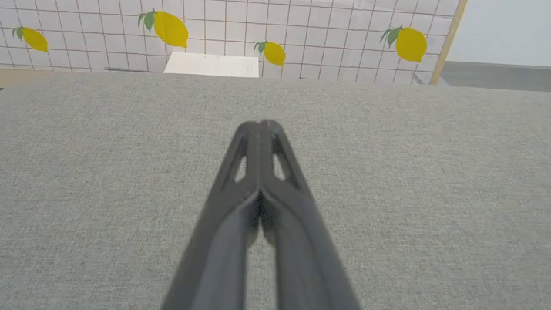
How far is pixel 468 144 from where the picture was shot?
1.129 ft

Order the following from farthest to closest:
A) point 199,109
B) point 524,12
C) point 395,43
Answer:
1. point 524,12
2. point 395,43
3. point 199,109

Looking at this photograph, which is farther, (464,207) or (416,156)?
(416,156)

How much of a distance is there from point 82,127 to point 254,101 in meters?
0.162

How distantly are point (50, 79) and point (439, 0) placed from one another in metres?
0.806

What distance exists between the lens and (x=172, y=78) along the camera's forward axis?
0.404 metres

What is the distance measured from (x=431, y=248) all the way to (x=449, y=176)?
0.078m

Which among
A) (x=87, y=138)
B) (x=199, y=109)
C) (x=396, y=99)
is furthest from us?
(x=396, y=99)

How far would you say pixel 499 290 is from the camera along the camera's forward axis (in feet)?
0.772

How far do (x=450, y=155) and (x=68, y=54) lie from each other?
2.912 ft

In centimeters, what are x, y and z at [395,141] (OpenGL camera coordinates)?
(10.3, 1.3, -33.8)

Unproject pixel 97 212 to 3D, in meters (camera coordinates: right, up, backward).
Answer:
(-0.120, -0.039, -0.252)

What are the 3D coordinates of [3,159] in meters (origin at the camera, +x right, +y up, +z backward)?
(-0.220, -0.005, -0.288)

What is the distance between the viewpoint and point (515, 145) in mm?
354

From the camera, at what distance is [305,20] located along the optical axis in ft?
2.797

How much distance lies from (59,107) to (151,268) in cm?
21.5

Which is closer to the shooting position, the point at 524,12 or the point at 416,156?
the point at 416,156

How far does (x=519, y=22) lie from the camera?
107.5 centimetres

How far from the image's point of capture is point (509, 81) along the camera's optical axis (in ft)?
3.822

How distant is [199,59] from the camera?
87.2 cm

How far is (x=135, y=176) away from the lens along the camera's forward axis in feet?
0.915

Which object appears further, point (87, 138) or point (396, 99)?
point (396, 99)

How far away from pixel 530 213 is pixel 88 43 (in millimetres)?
907
